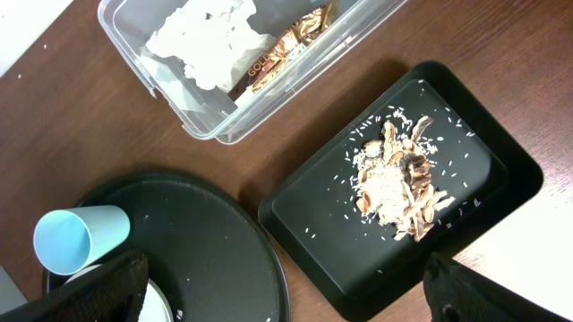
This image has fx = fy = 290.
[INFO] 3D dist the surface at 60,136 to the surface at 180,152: 195 mm
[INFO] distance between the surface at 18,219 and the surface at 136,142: 236 mm
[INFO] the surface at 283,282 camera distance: 367 mm
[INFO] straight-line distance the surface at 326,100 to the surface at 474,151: 186 mm
